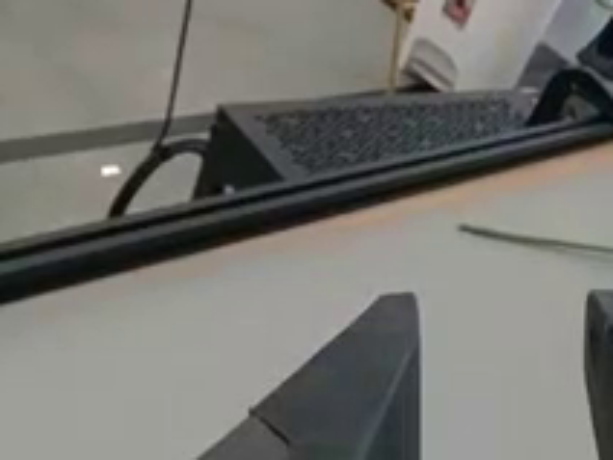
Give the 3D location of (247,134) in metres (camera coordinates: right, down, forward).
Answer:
(-0.070, -0.117, 1.156)

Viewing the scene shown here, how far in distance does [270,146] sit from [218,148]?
3.65 inches

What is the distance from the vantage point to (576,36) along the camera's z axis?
3529mm

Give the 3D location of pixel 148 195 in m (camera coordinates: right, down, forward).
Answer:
(-0.278, -0.064, 1.723)

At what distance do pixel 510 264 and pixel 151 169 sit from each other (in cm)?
109.5

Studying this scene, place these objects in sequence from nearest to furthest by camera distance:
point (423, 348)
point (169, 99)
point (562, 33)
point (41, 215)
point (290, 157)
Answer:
point (423, 348)
point (290, 157)
point (41, 215)
point (169, 99)
point (562, 33)

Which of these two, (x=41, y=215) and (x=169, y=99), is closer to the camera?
(x=41, y=215)

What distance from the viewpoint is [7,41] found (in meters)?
2.276

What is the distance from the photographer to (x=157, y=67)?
2.399 meters

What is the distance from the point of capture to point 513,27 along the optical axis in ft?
8.476

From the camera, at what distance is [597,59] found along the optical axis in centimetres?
338.6

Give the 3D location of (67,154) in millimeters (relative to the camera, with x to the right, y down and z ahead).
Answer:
(-487, -158, 1992)

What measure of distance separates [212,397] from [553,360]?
0.203 metres

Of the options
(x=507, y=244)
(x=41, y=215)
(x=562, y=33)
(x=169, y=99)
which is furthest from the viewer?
(x=562, y=33)

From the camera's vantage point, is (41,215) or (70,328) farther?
(41,215)

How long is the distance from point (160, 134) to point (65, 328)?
1749mm

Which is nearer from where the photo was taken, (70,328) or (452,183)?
(70,328)

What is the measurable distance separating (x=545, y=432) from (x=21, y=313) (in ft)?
0.850

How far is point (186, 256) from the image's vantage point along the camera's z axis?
50.3cm

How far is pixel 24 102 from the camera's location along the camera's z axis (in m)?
2.090

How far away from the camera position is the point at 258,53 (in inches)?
103.64

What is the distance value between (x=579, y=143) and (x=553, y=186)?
9.3 centimetres

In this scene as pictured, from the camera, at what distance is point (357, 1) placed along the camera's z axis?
3154 mm
